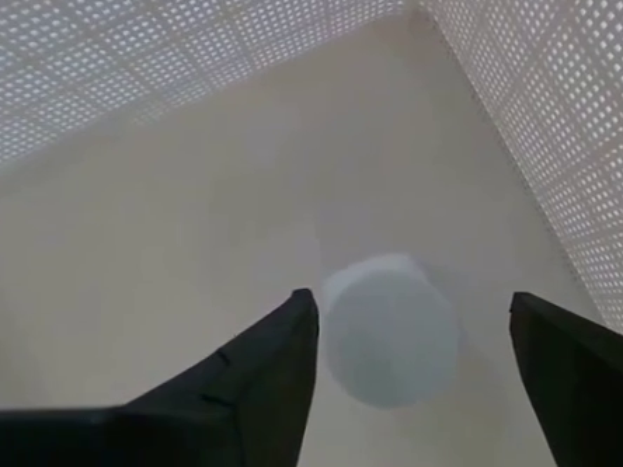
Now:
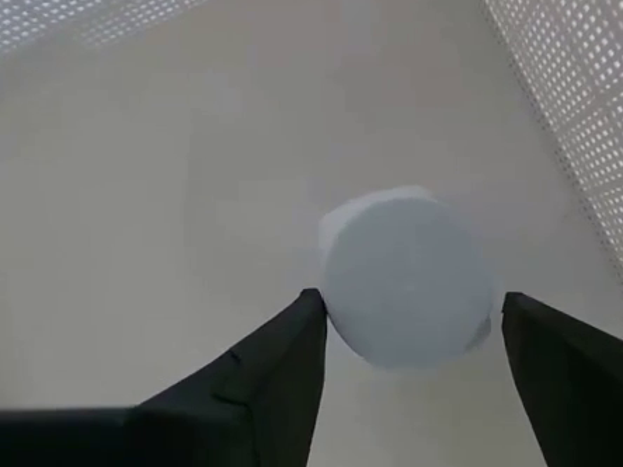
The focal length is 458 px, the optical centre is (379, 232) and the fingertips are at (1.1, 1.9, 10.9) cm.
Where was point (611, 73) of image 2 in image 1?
[605, 130]
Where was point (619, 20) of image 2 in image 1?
[615, 80]
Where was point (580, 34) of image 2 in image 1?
[572, 95]
